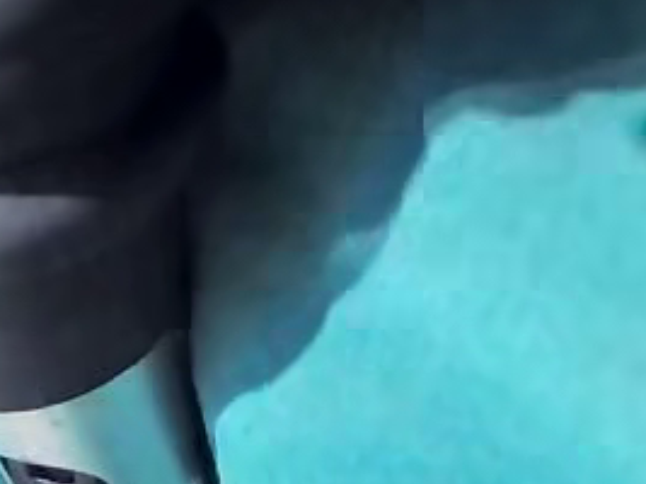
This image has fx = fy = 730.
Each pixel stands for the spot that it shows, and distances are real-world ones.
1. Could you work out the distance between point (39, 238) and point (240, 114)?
2.6 cm
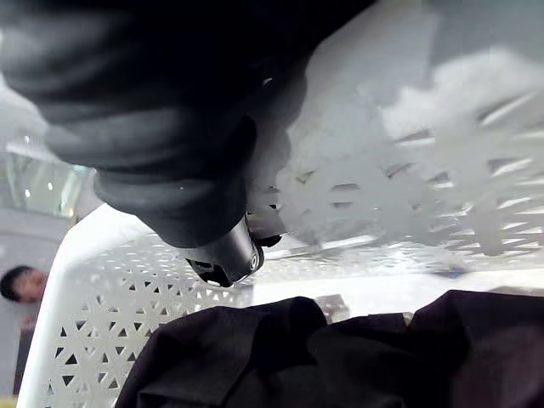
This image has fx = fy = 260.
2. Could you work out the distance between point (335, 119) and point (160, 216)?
5.3 cm
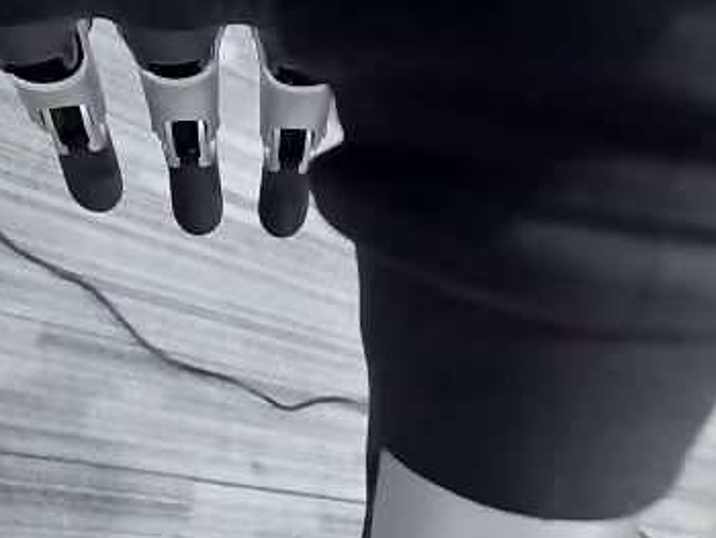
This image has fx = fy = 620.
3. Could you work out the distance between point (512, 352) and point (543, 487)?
1.6 cm
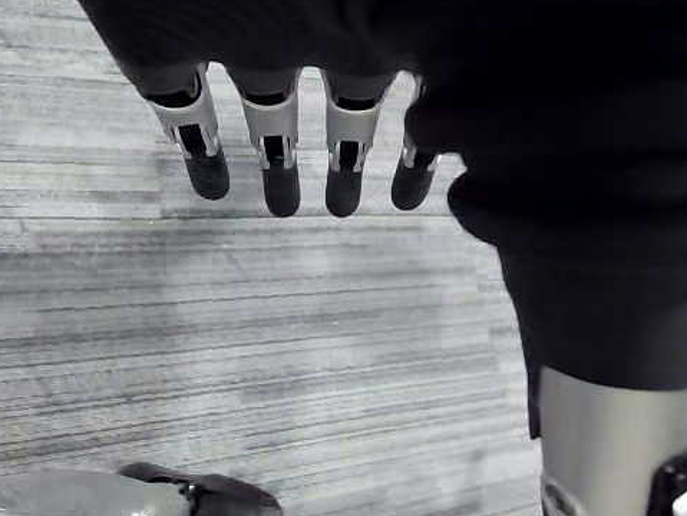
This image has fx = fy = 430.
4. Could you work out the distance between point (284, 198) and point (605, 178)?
12.6 cm
